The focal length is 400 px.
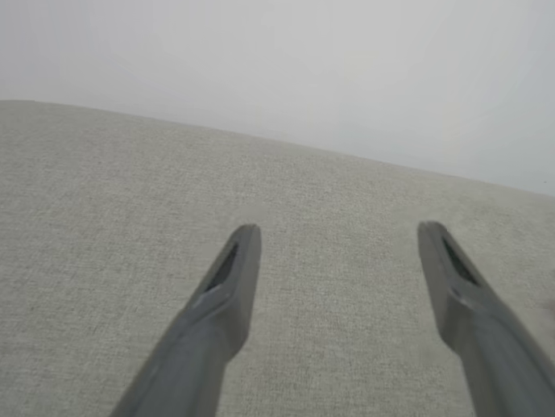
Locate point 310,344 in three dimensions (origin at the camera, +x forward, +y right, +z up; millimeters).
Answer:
(234, 20, -77)

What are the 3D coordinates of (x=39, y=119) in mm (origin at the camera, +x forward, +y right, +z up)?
(431, -237, 90)

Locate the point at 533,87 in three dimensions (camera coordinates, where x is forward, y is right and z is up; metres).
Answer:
(0.567, 0.408, 0.192)

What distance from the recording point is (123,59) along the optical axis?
58.3 cm

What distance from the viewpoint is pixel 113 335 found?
0.230 metres

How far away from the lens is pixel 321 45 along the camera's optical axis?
0.554 meters

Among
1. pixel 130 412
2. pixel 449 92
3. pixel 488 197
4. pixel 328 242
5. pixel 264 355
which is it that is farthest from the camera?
pixel 449 92

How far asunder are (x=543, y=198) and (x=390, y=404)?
1.219 feet

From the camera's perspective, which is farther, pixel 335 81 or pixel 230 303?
pixel 335 81

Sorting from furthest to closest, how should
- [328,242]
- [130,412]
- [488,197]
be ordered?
[488,197], [328,242], [130,412]

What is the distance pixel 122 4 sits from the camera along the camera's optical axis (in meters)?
0.541

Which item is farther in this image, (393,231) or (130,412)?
(393,231)

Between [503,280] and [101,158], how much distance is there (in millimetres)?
354

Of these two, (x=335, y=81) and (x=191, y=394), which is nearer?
(x=191, y=394)

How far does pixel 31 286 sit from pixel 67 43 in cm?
44.9

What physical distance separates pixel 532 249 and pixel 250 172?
272 mm

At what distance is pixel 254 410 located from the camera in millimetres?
206

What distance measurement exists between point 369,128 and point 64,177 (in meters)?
0.436

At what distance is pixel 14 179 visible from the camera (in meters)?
0.333

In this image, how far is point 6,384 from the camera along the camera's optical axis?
0.205 metres

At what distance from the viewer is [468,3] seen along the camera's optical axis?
501mm

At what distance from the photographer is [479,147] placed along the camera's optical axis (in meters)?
0.633

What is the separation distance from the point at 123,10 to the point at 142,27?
0.030 m
